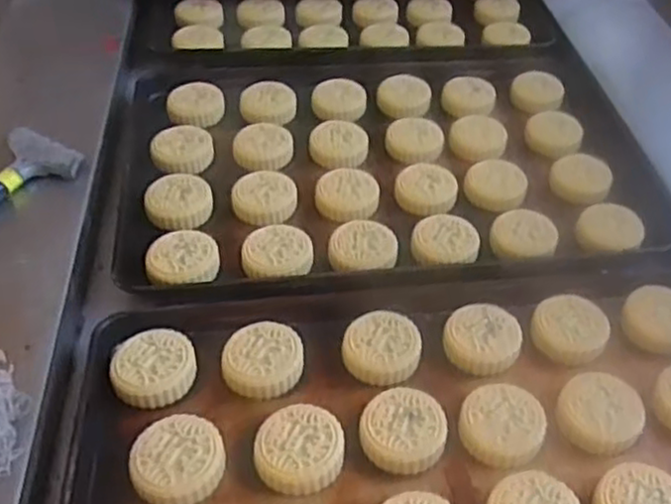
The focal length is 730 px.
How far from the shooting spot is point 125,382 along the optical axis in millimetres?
632

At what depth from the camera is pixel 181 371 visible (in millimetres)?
647

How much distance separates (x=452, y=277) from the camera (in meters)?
0.741

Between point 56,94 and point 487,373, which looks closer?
point 487,373

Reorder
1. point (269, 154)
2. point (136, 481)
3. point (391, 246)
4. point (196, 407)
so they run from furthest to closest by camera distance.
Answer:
1. point (269, 154)
2. point (391, 246)
3. point (196, 407)
4. point (136, 481)

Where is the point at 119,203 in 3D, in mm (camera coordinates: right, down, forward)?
(-235, -52, 805)

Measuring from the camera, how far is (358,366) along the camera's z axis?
652 mm

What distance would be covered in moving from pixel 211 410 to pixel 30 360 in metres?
0.157

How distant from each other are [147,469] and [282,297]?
214 millimetres

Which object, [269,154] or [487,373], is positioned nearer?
[487,373]

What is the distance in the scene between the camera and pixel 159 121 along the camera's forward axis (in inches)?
36.42

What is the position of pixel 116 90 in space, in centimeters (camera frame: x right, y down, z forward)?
(-28.3, -20.8, 95.7)

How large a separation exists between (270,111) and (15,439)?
51.6 centimetres

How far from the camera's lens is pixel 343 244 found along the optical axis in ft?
2.475

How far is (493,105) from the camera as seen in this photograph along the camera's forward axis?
963 millimetres

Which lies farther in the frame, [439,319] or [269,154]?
[269,154]

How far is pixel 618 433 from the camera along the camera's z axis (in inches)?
23.33

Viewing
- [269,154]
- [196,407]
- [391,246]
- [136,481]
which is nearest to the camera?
[136,481]

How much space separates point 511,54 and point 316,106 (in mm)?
309

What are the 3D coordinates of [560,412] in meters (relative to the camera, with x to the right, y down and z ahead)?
(0.195, 0.139, 0.619)

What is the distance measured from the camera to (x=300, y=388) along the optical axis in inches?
25.94

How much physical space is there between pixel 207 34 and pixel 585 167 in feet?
1.863

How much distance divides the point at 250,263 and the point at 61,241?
19.3cm
